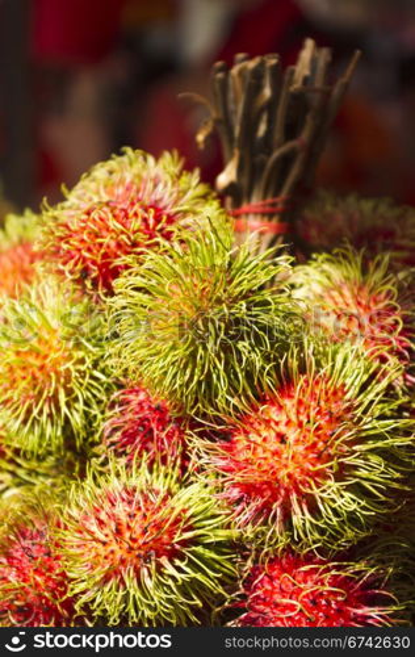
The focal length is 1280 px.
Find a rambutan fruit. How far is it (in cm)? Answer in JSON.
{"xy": [204, 321], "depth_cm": 38.4}
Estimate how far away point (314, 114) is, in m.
0.451
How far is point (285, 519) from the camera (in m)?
0.386
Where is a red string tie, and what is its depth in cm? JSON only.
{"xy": [262, 209], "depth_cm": 44.9}
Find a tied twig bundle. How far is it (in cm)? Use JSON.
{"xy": [271, 134], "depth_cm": 45.2}
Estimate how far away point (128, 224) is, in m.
0.416
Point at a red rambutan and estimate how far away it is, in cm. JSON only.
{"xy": [145, 547], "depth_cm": 37.7}
